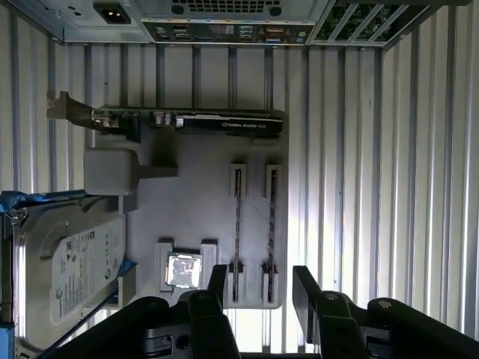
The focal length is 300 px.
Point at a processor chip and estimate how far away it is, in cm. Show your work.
Pixel: (183, 272)
Edge pixels: (182, 287), (185, 254)
Apparent size = √((185 − 182)² + (287 − 254)²) = 33 px
True size ≈ 3.5 cm
Depth = focal length × true size / apparent size = 300 × 3.5 / 33 = 31.8 cm
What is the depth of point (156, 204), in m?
0.313
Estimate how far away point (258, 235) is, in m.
0.316
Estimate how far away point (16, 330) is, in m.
0.171
